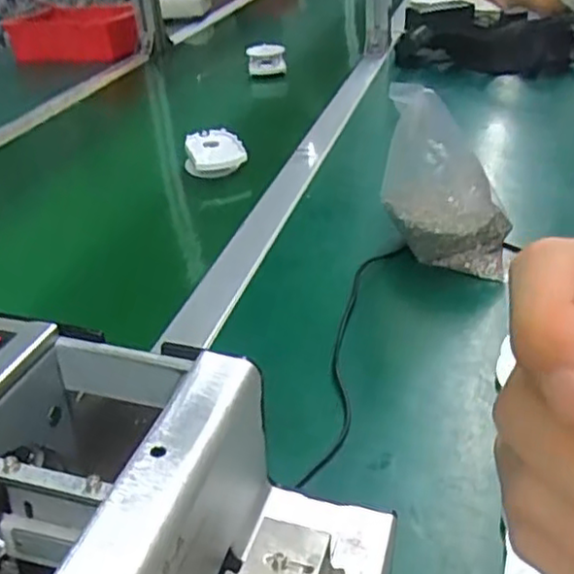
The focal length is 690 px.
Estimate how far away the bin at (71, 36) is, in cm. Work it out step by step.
Edges: (6, 37), (139, 32)
True span ≈ 24.6 cm
Apparent span = √((139 - 6)² + (37 - 32)²) = 133 px
Distance from the camera = focal length · true span / apparent span = 690 · 24.6 / 133 = 127.6 cm
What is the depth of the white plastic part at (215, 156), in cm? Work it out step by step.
Edges: (185, 153), (247, 154)
True span ≈ 7.0 cm
Apparent span = √((247 - 185)² + (154 - 153)²) = 62 px
Distance from the camera = focal length · true span / apparent span = 690 · 7.0 / 62 = 77.9 cm
